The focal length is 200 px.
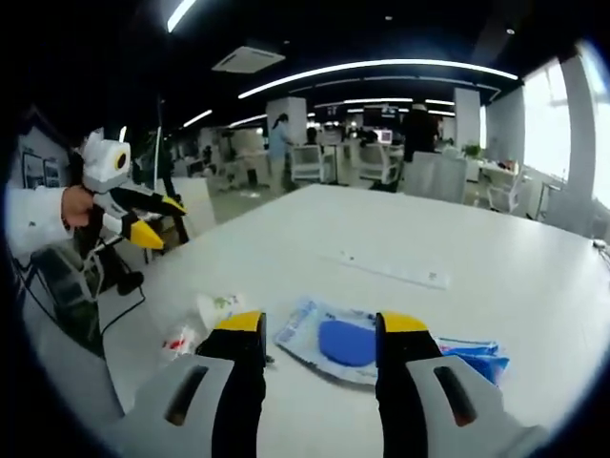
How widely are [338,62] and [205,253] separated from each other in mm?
4074

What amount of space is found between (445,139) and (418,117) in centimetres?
327.8

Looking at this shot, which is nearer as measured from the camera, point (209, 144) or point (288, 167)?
point (288, 167)

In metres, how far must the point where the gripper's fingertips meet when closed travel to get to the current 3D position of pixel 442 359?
0.087

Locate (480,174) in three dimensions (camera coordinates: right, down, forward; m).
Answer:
(4.263, -1.244, 3.825)

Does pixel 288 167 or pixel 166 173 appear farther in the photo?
pixel 288 167

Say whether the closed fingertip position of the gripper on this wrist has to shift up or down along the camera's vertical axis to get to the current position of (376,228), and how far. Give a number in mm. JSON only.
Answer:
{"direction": "up", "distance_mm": 36}

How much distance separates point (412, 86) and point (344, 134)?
2.981 metres

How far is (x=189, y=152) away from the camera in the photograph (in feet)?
13.399

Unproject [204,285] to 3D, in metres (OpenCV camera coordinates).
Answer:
(-0.257, 0.147, 0.399)

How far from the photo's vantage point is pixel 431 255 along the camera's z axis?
0.453 meters

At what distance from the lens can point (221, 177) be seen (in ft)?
14.844

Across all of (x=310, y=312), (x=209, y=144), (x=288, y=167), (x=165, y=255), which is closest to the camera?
(x=310, y=312)

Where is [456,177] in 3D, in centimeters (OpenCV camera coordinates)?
(101.2, -32.0, 118.2)

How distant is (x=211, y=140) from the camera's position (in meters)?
4.405

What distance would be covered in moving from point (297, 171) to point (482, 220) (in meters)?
2.733

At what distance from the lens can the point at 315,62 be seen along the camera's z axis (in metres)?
3.146

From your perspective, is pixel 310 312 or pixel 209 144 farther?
pixel 209 144

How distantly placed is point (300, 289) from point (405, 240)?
1.066 ft

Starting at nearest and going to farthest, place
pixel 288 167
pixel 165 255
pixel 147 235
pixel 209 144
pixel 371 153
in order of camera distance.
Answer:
pixel 147 235 < pixel 165 255 < pixel 371 153 < pixel 288 167 < pixel 209 144

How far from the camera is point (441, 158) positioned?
1236 mm

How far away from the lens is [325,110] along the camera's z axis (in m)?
3.188

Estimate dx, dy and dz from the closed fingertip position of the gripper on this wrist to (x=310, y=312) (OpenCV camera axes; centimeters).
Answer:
(-2.1, 9.5, 18.6)

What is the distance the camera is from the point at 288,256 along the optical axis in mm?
507

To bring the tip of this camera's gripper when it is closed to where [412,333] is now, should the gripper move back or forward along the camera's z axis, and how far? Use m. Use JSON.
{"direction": "back", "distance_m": 0.057}

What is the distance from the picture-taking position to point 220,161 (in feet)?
15.329

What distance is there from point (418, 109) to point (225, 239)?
2593 millimetres
